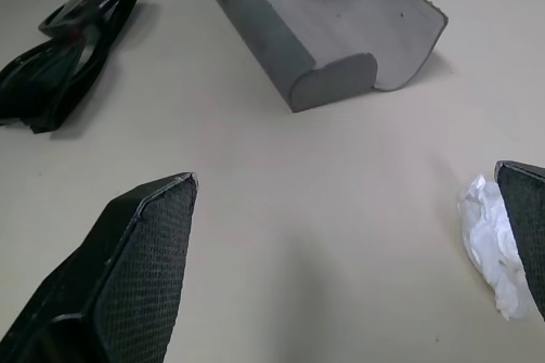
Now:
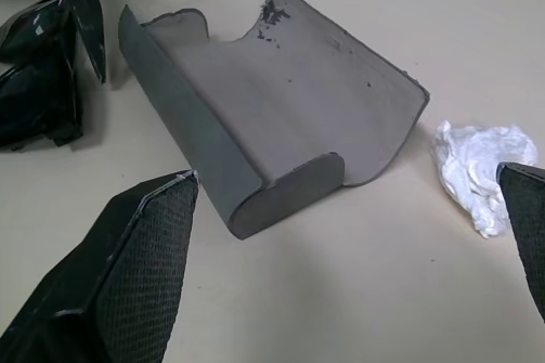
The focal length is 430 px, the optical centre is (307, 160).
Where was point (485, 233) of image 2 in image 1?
[511, 311]
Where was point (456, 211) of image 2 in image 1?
[480, 279]
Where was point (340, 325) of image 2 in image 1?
out of view
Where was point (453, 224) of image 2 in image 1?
[474, 295]
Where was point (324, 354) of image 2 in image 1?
out of view
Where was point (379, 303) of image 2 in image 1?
out of view
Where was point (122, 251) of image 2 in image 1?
on the gripper
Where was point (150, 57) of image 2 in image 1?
moved
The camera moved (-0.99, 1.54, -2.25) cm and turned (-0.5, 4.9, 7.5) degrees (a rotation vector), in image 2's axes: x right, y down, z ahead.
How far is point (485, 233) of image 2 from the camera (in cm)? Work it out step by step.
Same point in image 1: (511, 311)
Lens distortion: small
Corrected for the turn = (511, 311) rotated by (0.5, -4.9, -7.5) degrees = (484, 277)
Disparity in y = 277 - 233 = 44 px
Pixels from centre = 277 - 160 = 117 px
Depth = (focal length * move down - pixels from centre * move ahead) / disparity = (430 * 1.54 - 117 * (-2.25)) / 44 = (662.2 - (-263.25)) / 44 = 925.45 / 44 = 21.0 cm
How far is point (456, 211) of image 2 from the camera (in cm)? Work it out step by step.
Same point in image 1: (480, 279)
Lens distortion: small
Corrected for the turn = (480, 279) rotated by (0.5, -4.9, -7.5) degrees = (452, 251)
Disparity in y = 251 - 211 = 40 px
Pixels from centre = 251 - 160 = 91 px
Depth = (focal length * move down - pixels from centre * move ahead) / disparity = (430 * 1.54 - 91 * (-2.25)) / 40 = (662.2 - (-204.75)) / 40 = 866.95 / 40 = 21.7 cm
